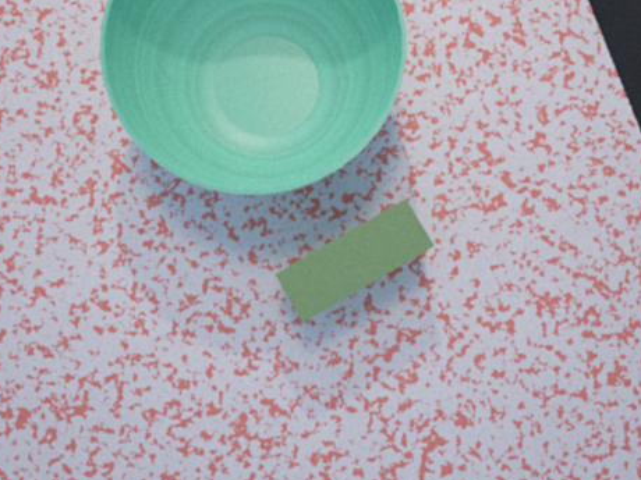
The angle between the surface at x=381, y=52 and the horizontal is 61°.
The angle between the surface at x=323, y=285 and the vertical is 90°.
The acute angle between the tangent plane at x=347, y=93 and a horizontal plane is 37°.
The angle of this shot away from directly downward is 6°.
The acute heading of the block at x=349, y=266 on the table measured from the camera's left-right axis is 30°.
